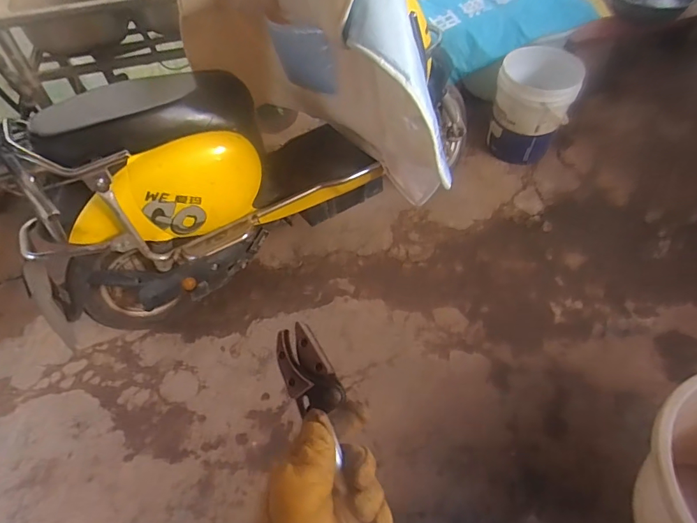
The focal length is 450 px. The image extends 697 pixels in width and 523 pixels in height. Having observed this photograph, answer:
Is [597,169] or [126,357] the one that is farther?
[597,169]

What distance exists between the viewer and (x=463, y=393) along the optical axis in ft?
4.265

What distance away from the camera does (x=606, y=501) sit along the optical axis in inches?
43.55

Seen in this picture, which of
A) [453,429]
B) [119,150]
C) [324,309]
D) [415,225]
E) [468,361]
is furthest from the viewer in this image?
[415,225]

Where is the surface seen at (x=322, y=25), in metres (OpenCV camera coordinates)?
(-0.065, -0.598, 1.136)

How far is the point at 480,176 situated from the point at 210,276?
1.084 metres

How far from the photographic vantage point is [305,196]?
1389 mm

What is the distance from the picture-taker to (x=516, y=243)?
61.47 inches

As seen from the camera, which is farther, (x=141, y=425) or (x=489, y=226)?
(x=489, y=226)

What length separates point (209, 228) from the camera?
4.054 ft

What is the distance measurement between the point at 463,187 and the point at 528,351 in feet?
2.145

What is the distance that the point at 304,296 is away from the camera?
5.052 feet

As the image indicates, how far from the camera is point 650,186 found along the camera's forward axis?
1551 mm

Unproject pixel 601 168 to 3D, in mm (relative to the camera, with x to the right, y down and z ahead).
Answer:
(948, -348, 1688)

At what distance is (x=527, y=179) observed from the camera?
170.1 cm

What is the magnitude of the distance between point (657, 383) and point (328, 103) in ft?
4.031

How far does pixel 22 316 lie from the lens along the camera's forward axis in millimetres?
1609

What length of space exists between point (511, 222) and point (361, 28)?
97.5cm

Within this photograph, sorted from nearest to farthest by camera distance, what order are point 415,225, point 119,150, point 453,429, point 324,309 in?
point 119,150, point 453,429, point 324,309, point 415,225

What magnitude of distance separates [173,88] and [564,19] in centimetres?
144.8

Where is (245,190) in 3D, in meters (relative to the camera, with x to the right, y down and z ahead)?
(-0.289, -0.199, 1.257)

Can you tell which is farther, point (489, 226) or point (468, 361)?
point (489, 226)

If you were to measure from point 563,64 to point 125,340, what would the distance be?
1.723 meters
